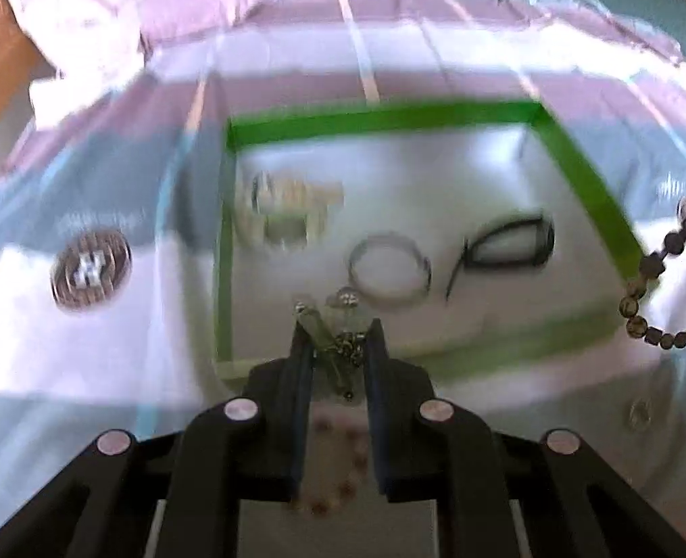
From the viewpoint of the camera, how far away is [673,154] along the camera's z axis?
1.234 feet

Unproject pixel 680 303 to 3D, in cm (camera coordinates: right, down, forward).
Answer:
(29.5, 3.3, 27.5)

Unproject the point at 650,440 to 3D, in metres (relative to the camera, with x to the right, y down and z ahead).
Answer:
(0.217, 0.123, 0.220)

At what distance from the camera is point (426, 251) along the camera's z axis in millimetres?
312

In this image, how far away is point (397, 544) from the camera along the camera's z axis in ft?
0.669

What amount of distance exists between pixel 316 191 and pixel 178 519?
24.2cm

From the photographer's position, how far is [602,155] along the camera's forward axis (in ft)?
1.222

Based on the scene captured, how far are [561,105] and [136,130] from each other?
498 mm

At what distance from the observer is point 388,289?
0.968 feet

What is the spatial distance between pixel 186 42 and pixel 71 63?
17.5 centimetres

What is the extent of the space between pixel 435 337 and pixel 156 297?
20.4cm

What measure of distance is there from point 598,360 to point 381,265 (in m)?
0.180

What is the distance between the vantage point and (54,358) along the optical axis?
10.22 inches

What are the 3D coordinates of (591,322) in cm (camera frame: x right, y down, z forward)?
(15.3, 3.1, 22.4)

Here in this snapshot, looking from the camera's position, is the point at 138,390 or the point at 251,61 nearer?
the point at 138,390

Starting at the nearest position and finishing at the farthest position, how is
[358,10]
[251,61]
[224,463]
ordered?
[224,463] → [251,61] → [358,10]

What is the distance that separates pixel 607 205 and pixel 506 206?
95 mm

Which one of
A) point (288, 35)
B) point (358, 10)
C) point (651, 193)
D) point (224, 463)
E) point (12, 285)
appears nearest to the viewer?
point (224, 463)

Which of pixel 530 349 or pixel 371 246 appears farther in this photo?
pixel 371 246

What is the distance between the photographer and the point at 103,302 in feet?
0.944

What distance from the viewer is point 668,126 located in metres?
0.406

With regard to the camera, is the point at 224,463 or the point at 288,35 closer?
the point at 224,463

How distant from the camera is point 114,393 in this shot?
25.0 centimetres
